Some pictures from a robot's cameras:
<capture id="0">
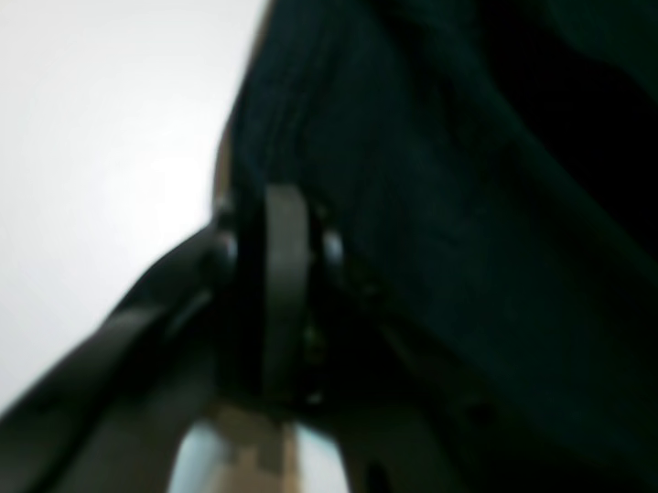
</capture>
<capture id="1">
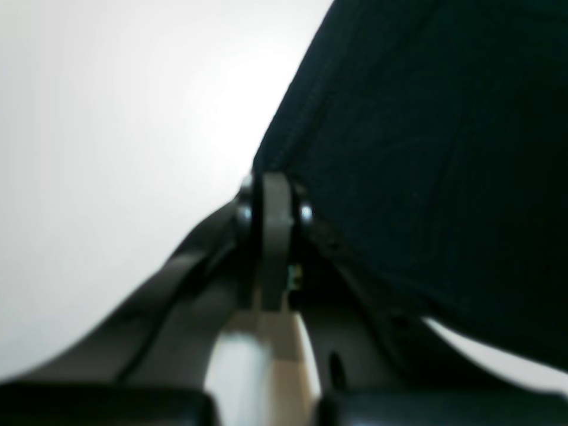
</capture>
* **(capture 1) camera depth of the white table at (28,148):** 11.0 cm.
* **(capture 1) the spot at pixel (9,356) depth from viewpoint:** 9.7 cm.
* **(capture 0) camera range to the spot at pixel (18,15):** 10.9 cm.
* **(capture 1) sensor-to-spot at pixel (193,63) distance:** 12.4 cm.
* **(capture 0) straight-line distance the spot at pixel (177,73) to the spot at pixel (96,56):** 2.0 cm.
